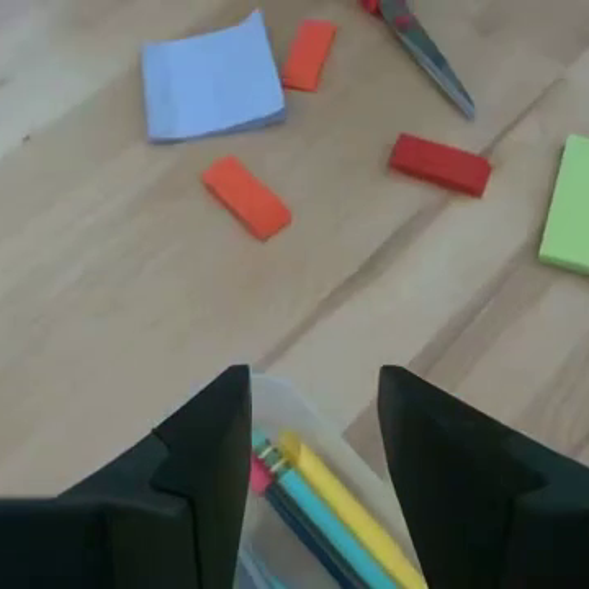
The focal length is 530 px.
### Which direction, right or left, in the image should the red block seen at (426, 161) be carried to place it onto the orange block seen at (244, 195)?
left

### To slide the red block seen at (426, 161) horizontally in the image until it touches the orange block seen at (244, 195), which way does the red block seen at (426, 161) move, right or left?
left

